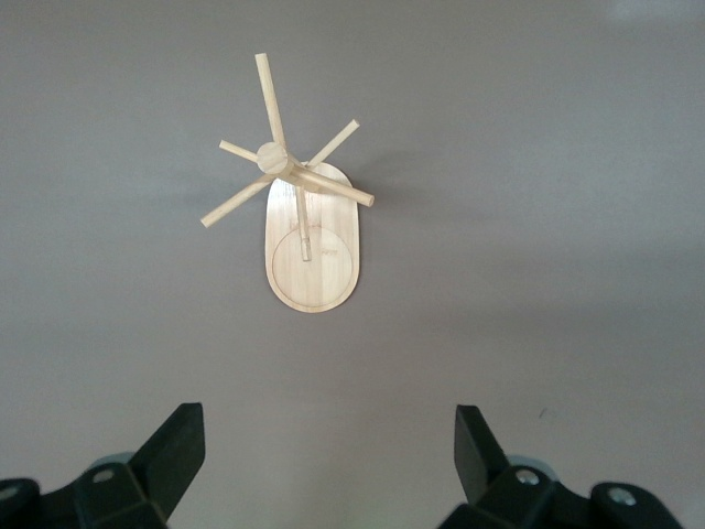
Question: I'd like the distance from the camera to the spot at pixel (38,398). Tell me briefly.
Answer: It's roughly 66.6cm from the lens.

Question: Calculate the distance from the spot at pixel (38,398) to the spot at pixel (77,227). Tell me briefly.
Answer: Straight line: 28.1cm.

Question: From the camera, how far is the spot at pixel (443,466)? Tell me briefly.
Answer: 67.8cm.

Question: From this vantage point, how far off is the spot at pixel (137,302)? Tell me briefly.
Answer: Depth: 64.6cm.

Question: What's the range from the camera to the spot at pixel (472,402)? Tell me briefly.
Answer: About 66.3cm from the camera.

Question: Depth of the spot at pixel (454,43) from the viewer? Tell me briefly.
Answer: It's about 59.7cm away.

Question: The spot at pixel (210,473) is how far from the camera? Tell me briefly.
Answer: Around 68.3cm.

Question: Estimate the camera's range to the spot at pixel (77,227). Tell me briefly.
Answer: 63.2cm from the camera.

